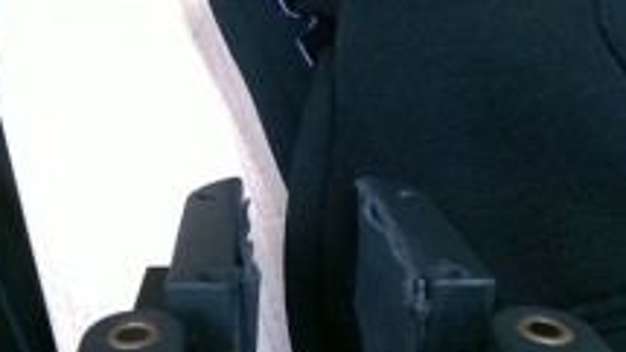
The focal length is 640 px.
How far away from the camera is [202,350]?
73 mm

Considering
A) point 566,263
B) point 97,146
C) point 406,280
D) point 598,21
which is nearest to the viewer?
point 406,280

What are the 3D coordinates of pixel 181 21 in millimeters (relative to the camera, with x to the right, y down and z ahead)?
(-35, -41, 166)

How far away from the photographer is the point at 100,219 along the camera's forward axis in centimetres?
15.0

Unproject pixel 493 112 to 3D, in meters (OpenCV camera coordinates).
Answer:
(0.035, -0.013, 0.130)

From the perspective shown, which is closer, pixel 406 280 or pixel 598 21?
pixel 406 280

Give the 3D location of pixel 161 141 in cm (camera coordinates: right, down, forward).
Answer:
(-3.8, -0.9, 15.6)

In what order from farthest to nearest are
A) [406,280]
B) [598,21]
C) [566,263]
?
[598,21]
[566,263]
[406,280]

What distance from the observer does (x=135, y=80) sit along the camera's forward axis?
0.162 metres

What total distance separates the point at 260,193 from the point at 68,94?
5.9 centimetres

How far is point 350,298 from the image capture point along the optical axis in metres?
0.106

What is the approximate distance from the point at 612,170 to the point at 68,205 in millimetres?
120

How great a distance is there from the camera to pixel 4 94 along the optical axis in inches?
6.37

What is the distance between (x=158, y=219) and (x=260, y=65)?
0.044 m

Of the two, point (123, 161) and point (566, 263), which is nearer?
point (566, 263)

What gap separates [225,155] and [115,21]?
0.051m

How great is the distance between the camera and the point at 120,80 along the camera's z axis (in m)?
0.162

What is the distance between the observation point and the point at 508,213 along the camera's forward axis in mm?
112

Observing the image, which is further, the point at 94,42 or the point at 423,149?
the point at 94,42

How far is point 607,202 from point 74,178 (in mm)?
119

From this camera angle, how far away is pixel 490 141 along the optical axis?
4.85 inches

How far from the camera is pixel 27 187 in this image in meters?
0.154

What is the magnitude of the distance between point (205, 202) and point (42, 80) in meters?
0.092
